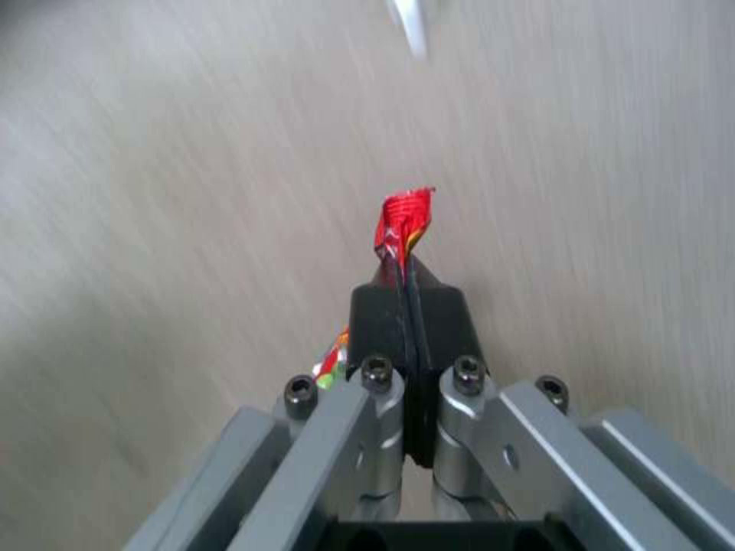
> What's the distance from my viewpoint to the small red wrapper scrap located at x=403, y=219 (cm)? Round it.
around 15 cm
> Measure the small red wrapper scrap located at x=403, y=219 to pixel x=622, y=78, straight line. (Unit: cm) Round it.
around 20 cm
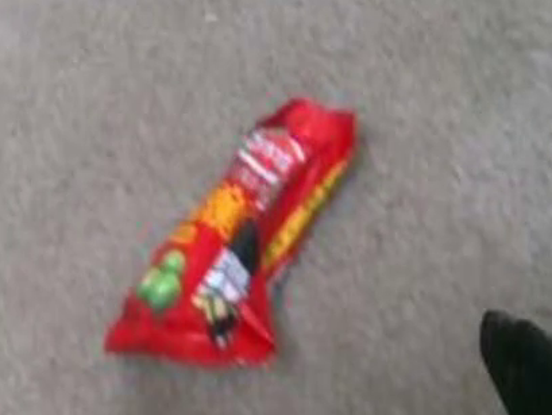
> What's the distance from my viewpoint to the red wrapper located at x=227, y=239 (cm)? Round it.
around 18 cm
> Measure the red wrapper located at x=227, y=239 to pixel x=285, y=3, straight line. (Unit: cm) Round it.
around 7 cm
